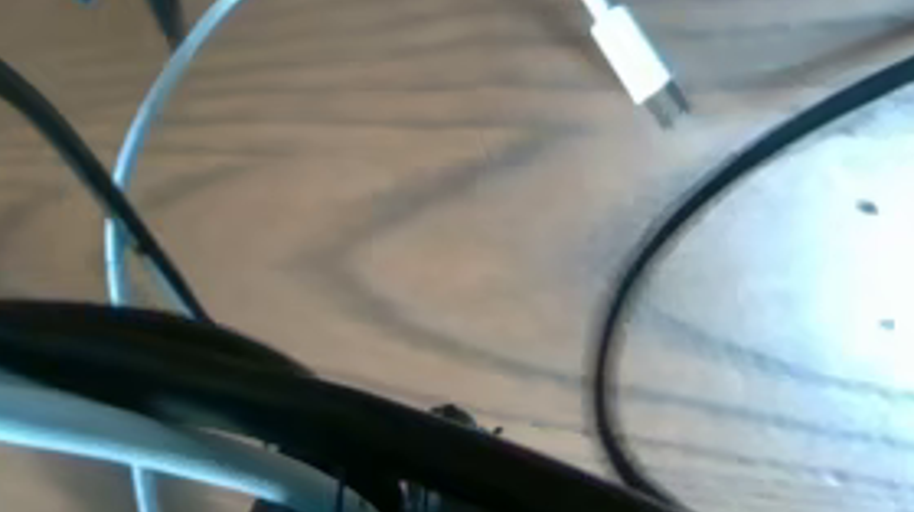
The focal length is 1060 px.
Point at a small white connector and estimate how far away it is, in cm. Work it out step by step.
Pixel: (628, 50)
Edge pixels: (604, 14), (673, 117)
Span in the image = sqrt((673 - 604)^2 + (117 - 14)^2) = 124 px
True span ≈ 2.9 cm
Distance = focal length * true span / span in the image = 1060 * 2.9 / 124 = 24.8 cm
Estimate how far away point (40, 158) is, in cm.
40.7
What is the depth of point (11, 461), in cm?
51.0
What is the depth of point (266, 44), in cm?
31.5
